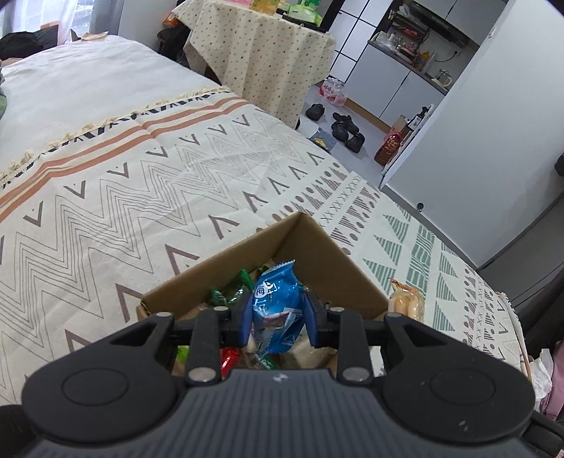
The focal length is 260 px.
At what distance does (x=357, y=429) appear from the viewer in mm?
40

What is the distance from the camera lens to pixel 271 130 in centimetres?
58.3

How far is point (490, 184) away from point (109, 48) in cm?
193.6

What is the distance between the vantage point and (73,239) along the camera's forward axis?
0.248 meters

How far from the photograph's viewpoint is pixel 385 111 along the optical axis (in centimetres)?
221.0

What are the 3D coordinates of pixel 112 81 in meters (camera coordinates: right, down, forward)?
(-0.433, -0.396, 0.490)

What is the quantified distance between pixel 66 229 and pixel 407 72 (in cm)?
264.4

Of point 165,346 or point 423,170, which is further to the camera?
point 423,170

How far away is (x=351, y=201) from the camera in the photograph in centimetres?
52.9

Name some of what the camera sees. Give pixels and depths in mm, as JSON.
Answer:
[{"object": "blue snack packet", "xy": [273, 310], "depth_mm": 133}, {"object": "open cardboard box", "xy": [310, 253], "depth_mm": 297}, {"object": "patterned blanket", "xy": [141, 197], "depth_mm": 332}, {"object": "box we see green wrappers", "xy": [229, 292], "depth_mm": 266}]

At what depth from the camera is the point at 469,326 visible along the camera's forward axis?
0.424 meters

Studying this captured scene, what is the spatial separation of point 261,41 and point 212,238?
24.68 inches

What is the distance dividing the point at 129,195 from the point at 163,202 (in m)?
0.053

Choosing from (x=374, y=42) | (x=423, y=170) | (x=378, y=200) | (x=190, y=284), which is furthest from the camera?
(x=374, y=42)

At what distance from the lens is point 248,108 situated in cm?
61.1

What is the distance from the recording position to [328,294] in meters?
0.293

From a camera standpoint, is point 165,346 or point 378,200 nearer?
point 165,346

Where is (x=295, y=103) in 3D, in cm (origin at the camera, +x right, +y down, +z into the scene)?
(5.5, -45.0, 82.0)
